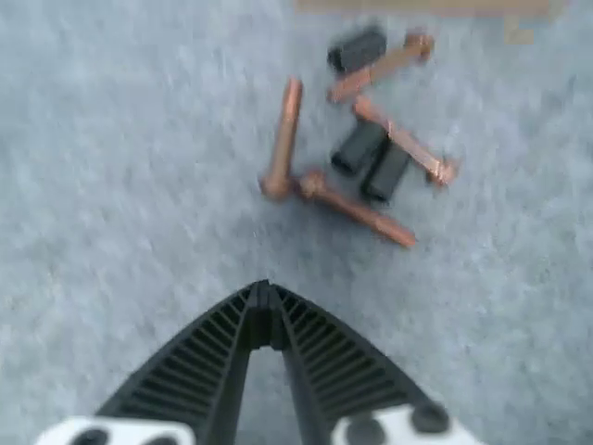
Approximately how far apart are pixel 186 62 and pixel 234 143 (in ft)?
0.184

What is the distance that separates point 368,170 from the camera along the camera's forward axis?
0.249 metres

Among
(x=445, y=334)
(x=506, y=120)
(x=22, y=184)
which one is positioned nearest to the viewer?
(x=22, y=184)

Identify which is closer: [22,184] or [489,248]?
[22,184]

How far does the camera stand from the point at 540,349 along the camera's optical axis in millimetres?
249

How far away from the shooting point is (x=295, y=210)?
0.237 metres

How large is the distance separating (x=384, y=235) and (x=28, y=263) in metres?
0.187

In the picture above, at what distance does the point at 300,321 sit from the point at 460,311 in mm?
168

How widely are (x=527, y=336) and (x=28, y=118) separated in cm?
30.6

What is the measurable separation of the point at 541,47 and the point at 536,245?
140mm

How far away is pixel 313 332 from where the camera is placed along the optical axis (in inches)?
4.10

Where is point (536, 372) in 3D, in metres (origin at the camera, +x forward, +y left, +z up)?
(0.246, -0.142, -0.088)

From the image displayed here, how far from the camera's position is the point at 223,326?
0.109m

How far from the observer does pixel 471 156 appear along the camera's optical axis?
26.3 cm

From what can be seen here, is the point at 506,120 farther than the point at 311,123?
Yes

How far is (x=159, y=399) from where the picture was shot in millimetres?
81

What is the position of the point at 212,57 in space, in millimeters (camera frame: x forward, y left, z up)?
(248, 48, 97)

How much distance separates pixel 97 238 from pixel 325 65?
16.6cm

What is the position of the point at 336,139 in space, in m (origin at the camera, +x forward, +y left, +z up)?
(0.250, -0.025, 0.050)

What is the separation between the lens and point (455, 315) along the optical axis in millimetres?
243

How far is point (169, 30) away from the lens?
247 millimetres

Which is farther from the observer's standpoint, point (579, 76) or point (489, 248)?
point (579, 76)

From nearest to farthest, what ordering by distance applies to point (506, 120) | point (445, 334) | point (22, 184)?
point (22, 184), point (445, 334), point (506, 120)
